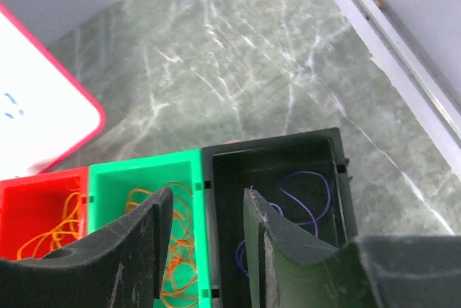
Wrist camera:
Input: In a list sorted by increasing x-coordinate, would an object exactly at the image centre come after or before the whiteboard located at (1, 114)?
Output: after
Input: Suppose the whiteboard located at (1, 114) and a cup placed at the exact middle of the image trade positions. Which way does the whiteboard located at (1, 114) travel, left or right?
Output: right
